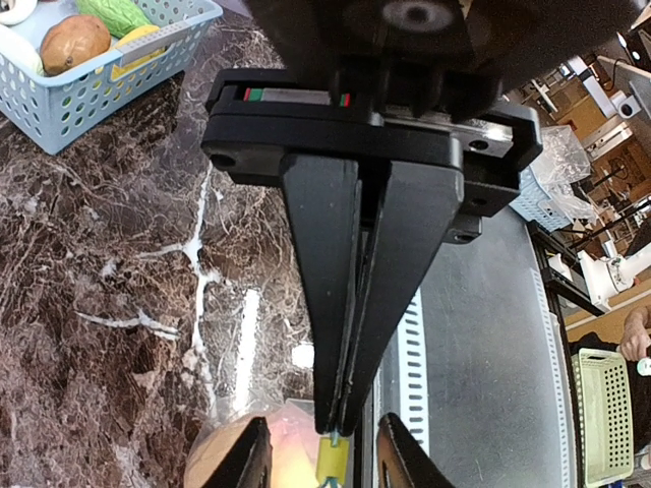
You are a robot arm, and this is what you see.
**Please tell me the depth of the spot at pixel (114, 333) as seen from the camera.**
Close to 19.7 centimeters.

**Please tell me the depth of the spot at pixel (47, 268) as seen from the camera.**
Close to 18.7 centimeters.

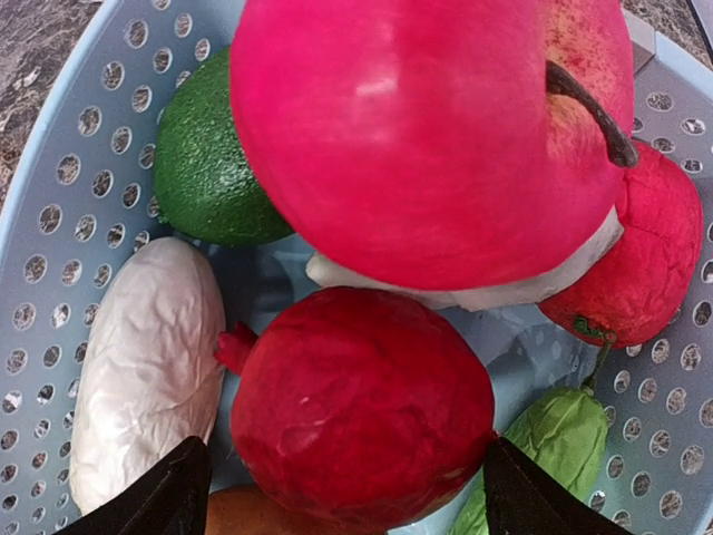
**Please tell me the depth of the spot at pixel (204, 59) as seen from the camera.**
Close to 11.7 centimeters.

**Please tell me the depth of the spot at pixel (578, 488) as seen from the camera.**
Close to 9.6 centimeters.

